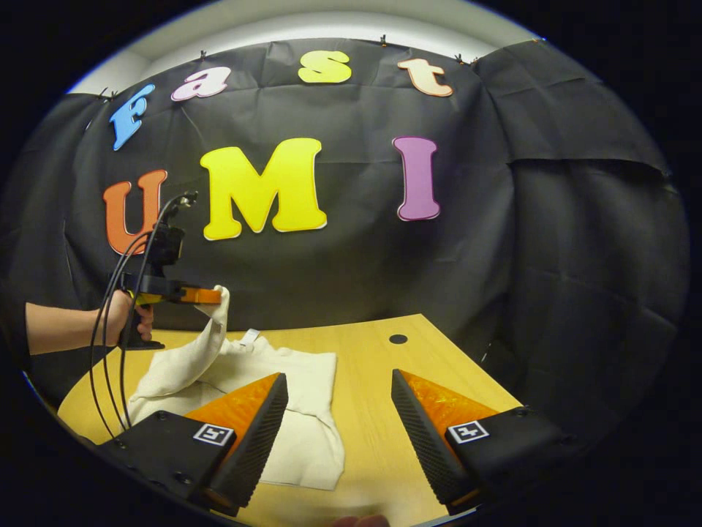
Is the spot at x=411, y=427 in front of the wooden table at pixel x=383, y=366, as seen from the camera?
Yep
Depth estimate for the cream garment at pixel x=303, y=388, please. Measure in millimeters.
About 410 mm
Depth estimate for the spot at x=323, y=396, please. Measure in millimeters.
About 395 mm
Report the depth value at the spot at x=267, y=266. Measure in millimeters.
About 661 mm
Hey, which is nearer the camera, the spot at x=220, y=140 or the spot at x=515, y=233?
The spot at x=220, y=140
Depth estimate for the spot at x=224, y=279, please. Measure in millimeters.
About 646 mm
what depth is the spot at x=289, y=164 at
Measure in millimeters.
About 611 mm
